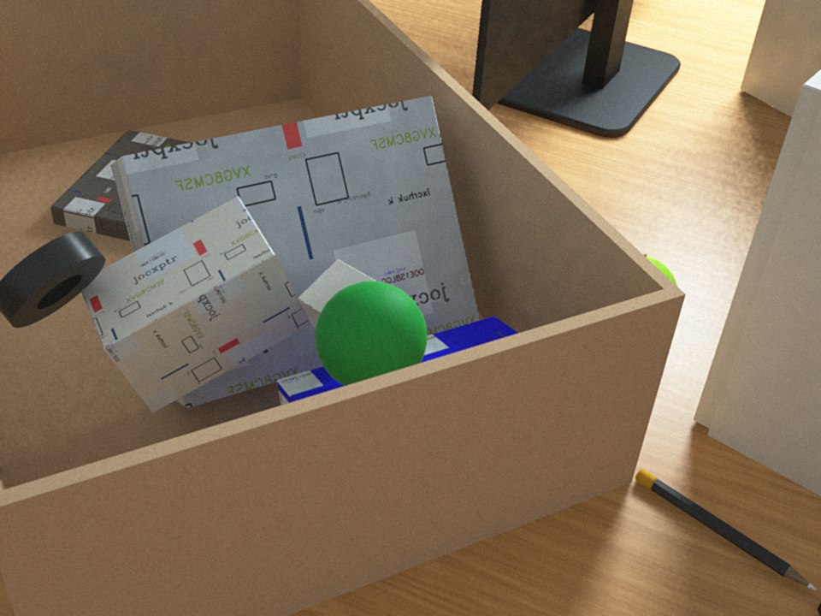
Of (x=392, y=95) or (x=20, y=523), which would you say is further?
(x=392, y=95)

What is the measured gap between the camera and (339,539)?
23.76 inches

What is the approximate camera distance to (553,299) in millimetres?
738

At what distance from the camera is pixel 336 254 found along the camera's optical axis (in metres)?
0.744

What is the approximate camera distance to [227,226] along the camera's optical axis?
25.88 inches

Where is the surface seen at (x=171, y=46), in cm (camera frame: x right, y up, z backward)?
(-23.4, 25.6, -101.1)

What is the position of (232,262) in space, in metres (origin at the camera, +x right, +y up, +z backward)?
(-0.110, 0.028, -0.635)

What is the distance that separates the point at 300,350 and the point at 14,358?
0.226 metres

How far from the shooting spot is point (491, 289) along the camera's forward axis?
0.823 meters

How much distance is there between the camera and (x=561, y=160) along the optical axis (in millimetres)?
1050

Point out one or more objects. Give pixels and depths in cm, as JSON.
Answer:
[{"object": "pencil", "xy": [721, 527], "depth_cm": 68.6}]

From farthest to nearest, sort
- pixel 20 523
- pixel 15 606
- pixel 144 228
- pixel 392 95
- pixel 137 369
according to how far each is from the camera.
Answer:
pixel 392 95 > pixel 144 228 > pixel 137 369 > pixel 15 606 > pixel 20 523

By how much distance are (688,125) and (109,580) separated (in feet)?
2.684

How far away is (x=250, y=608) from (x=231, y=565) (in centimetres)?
4.7

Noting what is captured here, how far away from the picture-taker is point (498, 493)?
652mm

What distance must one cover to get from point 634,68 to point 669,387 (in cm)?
52.7

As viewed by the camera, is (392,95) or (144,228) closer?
(144,228)

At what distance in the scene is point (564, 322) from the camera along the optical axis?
1.930ft
